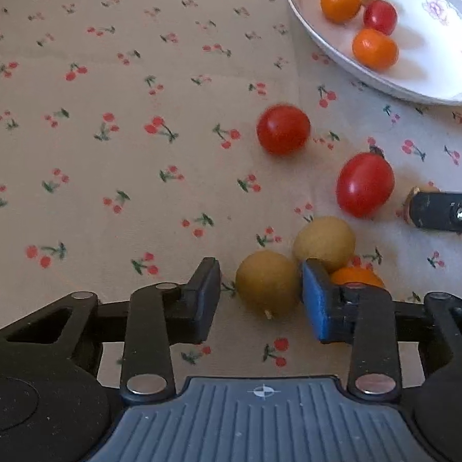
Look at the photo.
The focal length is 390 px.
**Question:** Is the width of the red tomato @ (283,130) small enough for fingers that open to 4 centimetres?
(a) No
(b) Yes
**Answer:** (b)

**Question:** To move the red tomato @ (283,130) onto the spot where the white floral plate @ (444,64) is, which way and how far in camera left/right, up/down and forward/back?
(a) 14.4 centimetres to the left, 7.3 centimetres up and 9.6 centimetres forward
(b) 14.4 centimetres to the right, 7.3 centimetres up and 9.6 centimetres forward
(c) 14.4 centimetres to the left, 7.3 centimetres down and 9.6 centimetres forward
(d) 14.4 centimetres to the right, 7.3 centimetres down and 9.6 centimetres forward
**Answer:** (b)

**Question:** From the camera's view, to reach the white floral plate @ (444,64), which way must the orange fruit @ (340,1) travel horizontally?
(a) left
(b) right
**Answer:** (b)

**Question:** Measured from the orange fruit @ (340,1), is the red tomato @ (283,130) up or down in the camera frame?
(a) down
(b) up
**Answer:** (a)

